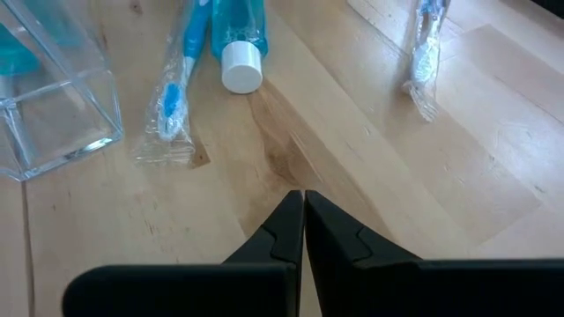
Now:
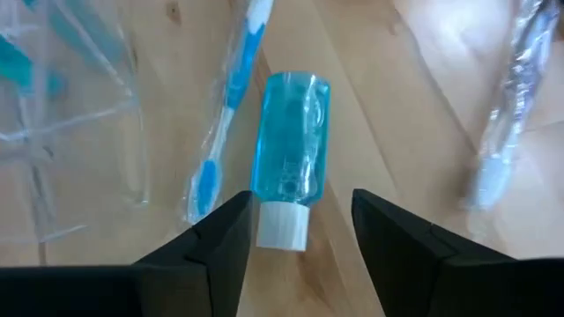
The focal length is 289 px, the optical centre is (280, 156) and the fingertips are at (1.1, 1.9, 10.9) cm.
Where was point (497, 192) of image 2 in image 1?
[432, 69]
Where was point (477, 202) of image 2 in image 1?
[415, 79]
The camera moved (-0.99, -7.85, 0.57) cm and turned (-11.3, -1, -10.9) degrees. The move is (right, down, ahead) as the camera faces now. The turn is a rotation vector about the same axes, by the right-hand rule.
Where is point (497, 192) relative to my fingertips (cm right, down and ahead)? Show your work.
In image 1: (432, 69)
Lens distortion: small
With the camera's turn undone = (432, 69) rotated by (11.3, 1, 10.9) degrees = (471, 36)
Disparity in y = 36 - 192 = -156 px
Pixels from centre = 36 - 156 = -120 px
Depth = (focal length × move down - pixels from centre × move ahead) / disparity = (289 × (-7.85) - (-120) × 0.57) / (-156) = (-2268.65 - (-68.4)) / (-156) = -2200.25 / (-156) = 14.1 cm
Right of the camera ≈ 10.8 cm
Down from the camera ≈ 1.8 cm
Offset = (right, down, depth) - fingertips = (10.8, 1.8, 14.1) - (1.1, 1.9, 10.9) = (9.7, -0.1, 3.2) cm
Between the fingers? no
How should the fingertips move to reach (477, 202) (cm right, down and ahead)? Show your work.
In image 1: (415, 79)
Lens distortion: small
With the camera's turn undone = (415, 79) rotated by (11.3, 1, 10.9) degrees = (449, 44)
Disparity in y = 44 - 202 = -158 px
Pixels from centre = 44 - 156 = -112 px
Depth = (focal length × move down - pixels from centre × move ahead) / disparity = (289 × (-7.85) - (-112) × 0.57) / (-158) = (-2268.65 - (-63.84)) / (-158) = -2204.81 / (-158) = 14.0 cm
Right of the camera ≈ 9.7 cm
Down from the camera ≈ 2.2 cm
Offset = (right, down, depth) - fingertips = (9.7, 2.2, 14.0) - (1.1, 1.9, 10.9) = (8.6, 0.3, 3.1) cm
Between the fingers? no
